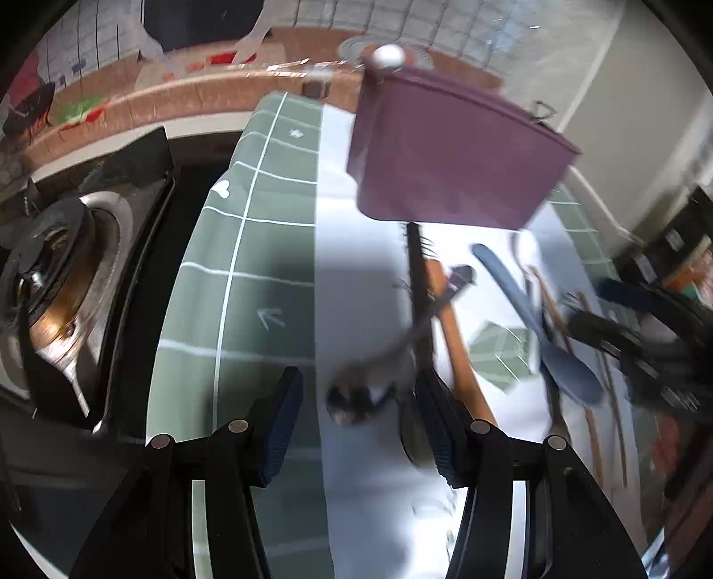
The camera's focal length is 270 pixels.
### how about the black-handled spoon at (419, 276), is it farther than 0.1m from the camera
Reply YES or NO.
YES

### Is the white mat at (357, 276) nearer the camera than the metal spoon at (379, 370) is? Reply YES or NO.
NO

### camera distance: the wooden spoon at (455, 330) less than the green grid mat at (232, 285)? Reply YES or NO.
NO

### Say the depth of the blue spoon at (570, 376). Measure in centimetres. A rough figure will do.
15cm

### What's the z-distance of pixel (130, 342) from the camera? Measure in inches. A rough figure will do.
4in

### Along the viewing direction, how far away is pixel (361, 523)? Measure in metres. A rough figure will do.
0.10m

